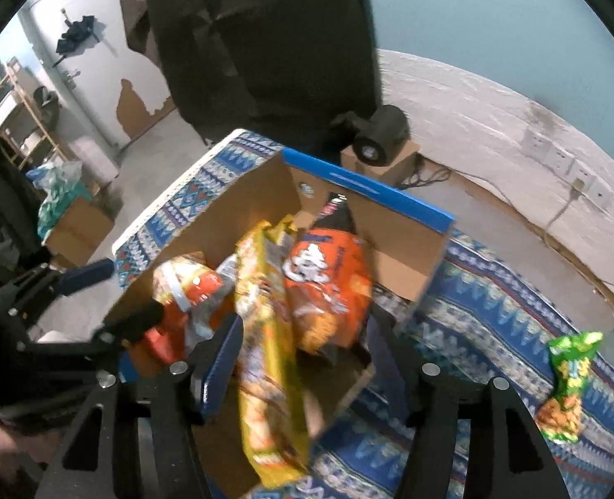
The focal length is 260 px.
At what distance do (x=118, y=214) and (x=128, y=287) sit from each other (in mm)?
1327

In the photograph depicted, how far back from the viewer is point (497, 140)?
537 millimetres

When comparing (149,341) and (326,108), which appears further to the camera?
(326,108)

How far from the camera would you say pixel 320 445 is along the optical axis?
19.9cm

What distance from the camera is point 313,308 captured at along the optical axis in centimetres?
19.3

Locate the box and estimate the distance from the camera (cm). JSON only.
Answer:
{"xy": [368, 195], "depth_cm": 24.8}

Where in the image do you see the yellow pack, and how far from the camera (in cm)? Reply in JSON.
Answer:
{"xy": [269, 360], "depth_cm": 14.7}

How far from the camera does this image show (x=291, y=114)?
58.4cm

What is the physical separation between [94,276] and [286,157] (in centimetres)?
24.9

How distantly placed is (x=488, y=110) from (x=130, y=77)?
7.878 feet

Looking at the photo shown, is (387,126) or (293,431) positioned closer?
(293,431)

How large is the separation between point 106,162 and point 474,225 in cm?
212.6

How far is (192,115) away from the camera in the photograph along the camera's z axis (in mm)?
608

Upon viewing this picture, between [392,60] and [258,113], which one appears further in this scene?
[392,60]

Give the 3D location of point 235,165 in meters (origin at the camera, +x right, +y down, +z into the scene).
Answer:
(-0.134, -0.158, 0.450)

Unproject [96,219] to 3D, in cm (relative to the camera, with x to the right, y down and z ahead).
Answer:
(-111.4, -16.7, 101.1)

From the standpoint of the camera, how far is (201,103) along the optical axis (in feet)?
1.819

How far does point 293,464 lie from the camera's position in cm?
10.6

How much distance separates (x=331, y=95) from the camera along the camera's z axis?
24.49 inches
